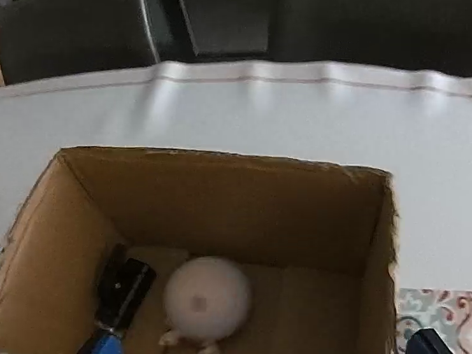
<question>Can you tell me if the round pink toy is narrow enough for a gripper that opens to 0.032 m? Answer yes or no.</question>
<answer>no</answer>
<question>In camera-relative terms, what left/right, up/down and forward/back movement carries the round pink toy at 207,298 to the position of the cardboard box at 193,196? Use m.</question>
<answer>0.005 m left, 0.077 m up, 0.034 m back</answer>
